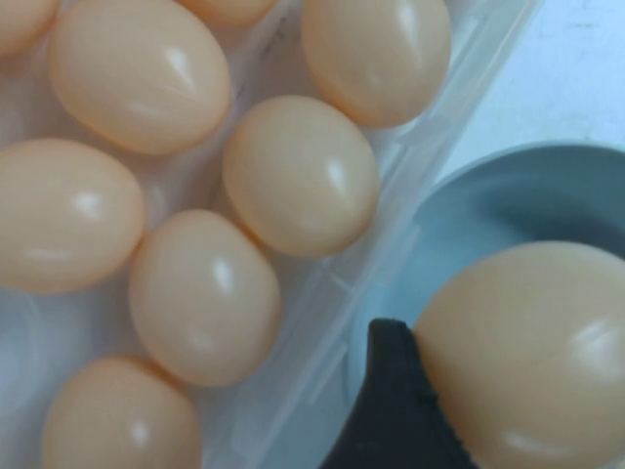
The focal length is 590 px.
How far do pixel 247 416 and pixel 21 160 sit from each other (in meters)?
0.116

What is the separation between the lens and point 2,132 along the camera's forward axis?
19.6 centimetres

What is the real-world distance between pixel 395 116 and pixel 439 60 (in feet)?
0.067

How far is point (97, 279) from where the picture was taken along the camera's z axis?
17.5cm

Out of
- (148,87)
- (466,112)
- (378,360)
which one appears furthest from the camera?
(466,112)

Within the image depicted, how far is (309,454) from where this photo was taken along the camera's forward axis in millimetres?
222

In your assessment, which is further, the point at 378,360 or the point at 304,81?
the point at 304,81

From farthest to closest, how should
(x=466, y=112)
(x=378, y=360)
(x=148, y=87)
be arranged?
(x=466, y=112), (x=148, y=87), (x=378, y=360)

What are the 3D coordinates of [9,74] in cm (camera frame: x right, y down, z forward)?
(-9.9, -5.4, 19.5)

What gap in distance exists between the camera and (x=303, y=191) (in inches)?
6.72

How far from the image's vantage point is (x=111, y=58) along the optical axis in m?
0.165

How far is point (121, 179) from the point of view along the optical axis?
17.6 cm

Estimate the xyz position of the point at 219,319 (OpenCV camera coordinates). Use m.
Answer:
(-0.027, 0.023, 0.170)

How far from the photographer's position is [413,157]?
21.7 cm

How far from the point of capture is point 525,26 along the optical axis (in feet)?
0.715

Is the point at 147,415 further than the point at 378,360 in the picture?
Yes

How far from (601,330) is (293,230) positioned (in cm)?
9.0

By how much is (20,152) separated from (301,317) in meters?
0.106

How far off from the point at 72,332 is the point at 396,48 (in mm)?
141

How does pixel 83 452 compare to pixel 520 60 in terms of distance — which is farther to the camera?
pixel 520 60

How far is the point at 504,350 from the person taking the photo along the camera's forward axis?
105mm

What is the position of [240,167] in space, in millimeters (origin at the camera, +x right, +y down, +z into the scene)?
(-22, -22, 176)

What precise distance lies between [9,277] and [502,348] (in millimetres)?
131
